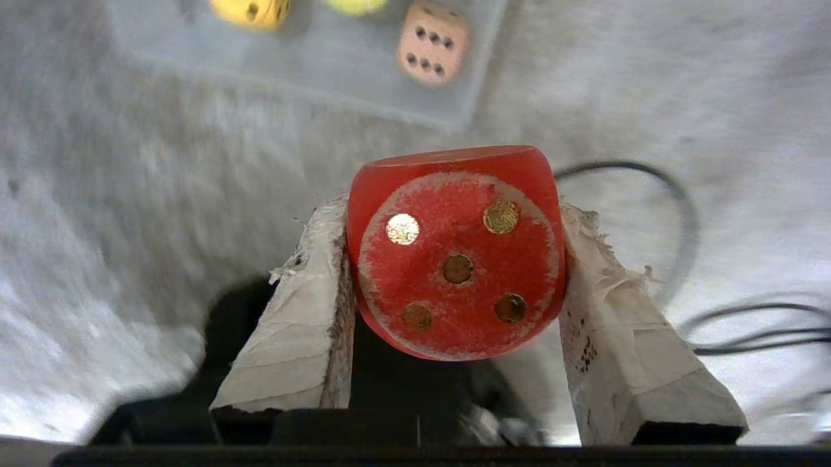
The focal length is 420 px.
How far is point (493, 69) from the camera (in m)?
0.370
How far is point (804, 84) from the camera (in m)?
0.365
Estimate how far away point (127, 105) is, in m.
0.406
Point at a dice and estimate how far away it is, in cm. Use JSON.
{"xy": [434, 43], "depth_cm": 31.2}
